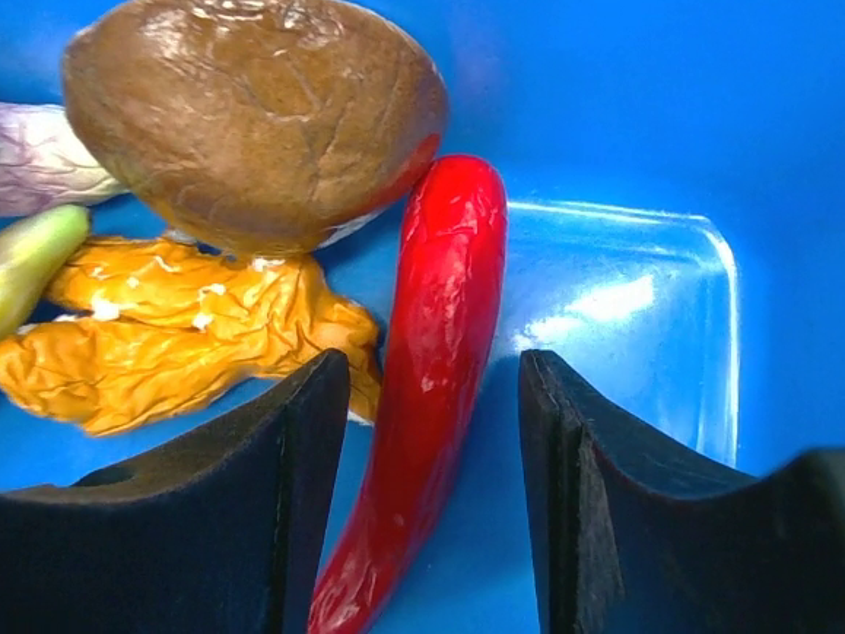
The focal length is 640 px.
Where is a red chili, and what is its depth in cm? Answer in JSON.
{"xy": [454, 225], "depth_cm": 13.9}
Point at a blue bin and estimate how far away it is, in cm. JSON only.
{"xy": [772, 111], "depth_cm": 12.6}
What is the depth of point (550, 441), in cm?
10.5
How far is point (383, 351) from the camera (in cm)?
16.3
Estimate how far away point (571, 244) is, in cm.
17.0
